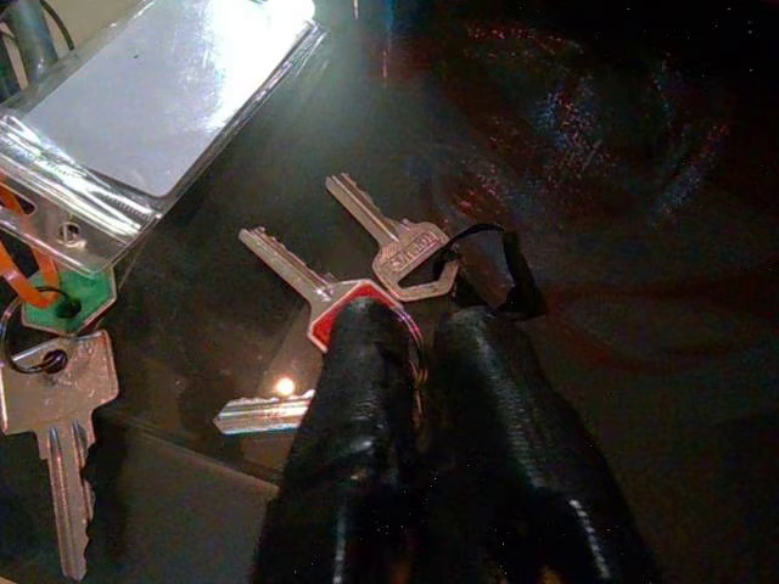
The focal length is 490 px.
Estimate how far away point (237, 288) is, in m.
0.129
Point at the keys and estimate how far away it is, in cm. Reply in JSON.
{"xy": [405, 252], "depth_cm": 12.3}
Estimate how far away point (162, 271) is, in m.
0.132
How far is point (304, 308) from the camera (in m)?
0.125
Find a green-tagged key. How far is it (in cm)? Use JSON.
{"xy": [59, 403], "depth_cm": 11.3}
